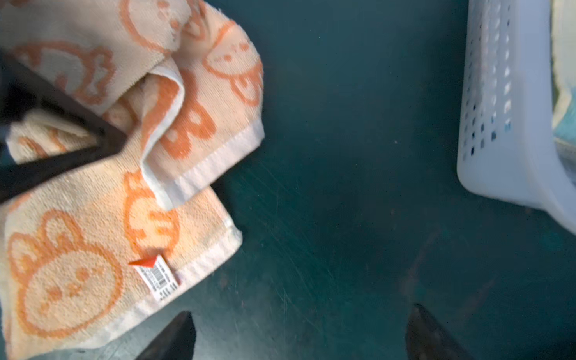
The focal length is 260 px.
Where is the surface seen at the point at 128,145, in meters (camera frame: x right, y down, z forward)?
(-0.103, -0.021, 0.170)

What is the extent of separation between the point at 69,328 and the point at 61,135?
0.355ft

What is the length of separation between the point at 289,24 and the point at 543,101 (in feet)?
0.602

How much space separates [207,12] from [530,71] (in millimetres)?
188

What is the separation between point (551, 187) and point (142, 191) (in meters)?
0.215

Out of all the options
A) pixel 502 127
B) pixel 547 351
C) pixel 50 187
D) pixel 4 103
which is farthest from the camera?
pixel 547 351

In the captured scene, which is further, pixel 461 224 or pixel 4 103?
pixel 461 224

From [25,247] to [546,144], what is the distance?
276mm

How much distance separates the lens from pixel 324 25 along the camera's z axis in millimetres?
226

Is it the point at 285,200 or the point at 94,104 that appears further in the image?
the point at 285,200

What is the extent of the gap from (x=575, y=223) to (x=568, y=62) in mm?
126

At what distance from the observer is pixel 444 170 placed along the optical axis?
0.209 m

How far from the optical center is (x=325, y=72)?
0.218 meters

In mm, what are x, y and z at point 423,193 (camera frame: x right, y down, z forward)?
(107, 10, 206)

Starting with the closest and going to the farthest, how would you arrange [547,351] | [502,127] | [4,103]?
[4,103], [502,127], [547,351]

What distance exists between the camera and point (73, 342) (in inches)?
6.29

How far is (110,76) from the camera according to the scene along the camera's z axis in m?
0.152

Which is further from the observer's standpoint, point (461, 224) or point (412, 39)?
point (412, 39)

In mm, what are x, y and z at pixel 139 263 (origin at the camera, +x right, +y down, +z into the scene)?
(-98, 51, 175)

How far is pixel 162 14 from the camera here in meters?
0.158

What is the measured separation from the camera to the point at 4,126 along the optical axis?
0.097 meters

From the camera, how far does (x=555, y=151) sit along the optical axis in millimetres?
105

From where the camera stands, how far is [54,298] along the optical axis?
0.529ft
